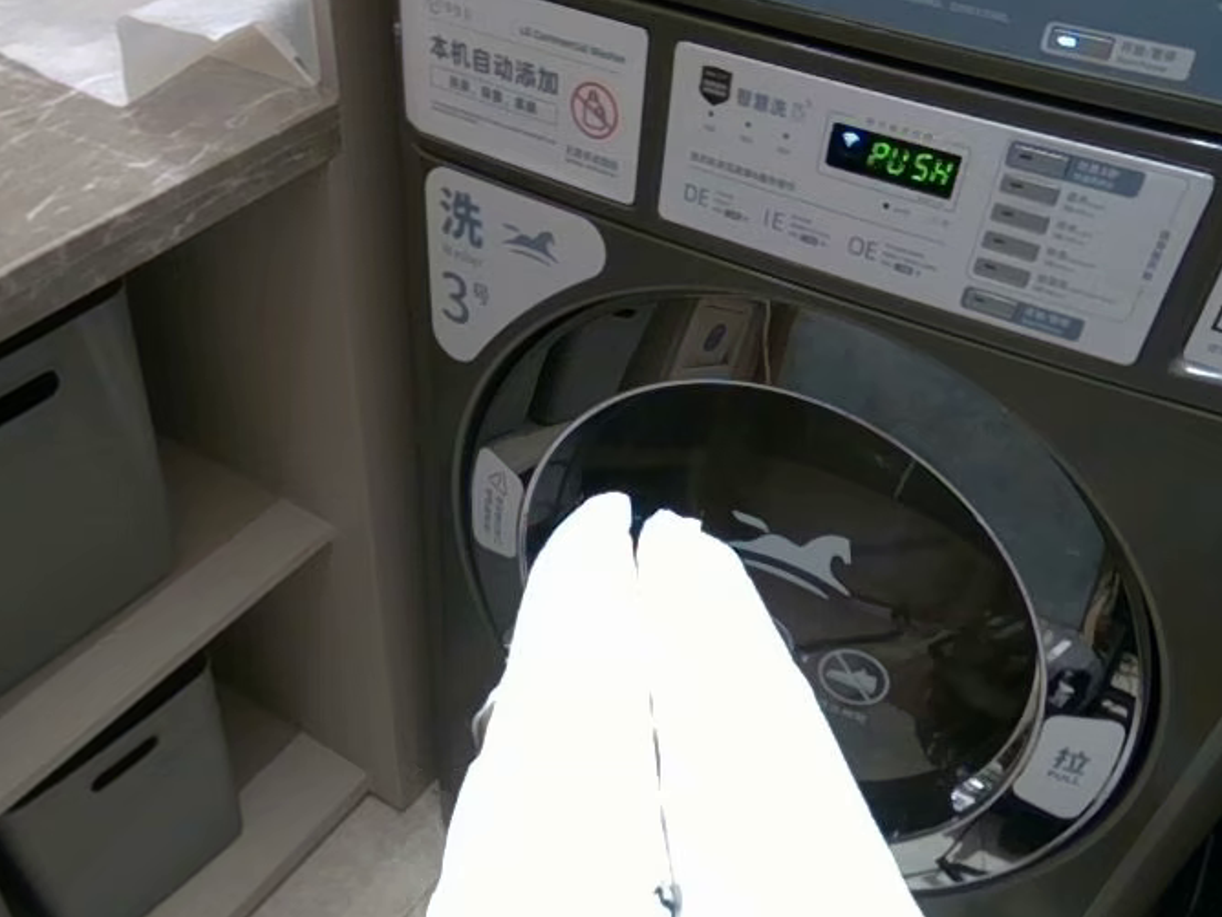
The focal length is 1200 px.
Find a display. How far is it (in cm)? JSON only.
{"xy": [893, 160], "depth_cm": 61.5}
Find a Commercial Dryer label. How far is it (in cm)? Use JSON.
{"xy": [518, 68], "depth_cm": 71.5}
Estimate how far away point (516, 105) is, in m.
0.73
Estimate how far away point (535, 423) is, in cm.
90.6
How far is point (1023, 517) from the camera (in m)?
0.72
